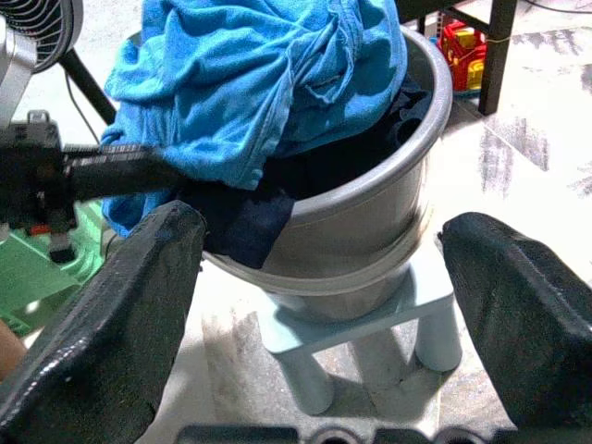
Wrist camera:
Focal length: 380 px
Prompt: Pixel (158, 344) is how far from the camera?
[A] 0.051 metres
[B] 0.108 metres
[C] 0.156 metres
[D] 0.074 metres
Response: D

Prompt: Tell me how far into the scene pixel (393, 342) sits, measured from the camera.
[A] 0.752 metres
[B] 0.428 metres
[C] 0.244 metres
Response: A

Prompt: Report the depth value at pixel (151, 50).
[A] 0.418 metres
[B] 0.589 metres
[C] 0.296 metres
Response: C

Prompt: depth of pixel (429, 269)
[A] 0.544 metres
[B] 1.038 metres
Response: A

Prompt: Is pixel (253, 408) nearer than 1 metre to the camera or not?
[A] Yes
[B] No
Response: A

